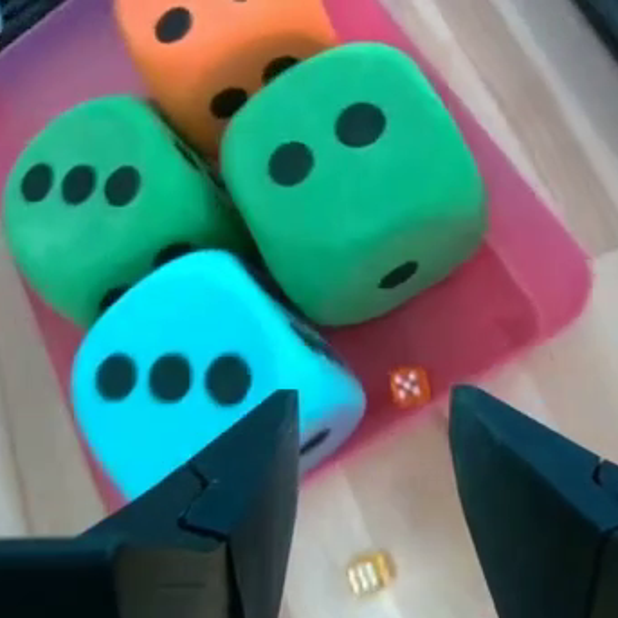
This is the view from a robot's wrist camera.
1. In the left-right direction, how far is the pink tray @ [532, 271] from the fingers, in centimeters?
Maybe 7.5 cm to the right.
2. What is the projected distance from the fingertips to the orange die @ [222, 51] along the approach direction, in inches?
The orange die @ [222, 51]: 5.9 in.
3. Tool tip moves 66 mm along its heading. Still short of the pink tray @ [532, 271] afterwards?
Yep.
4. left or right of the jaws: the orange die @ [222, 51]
Left for the orange die @ [222, 51].
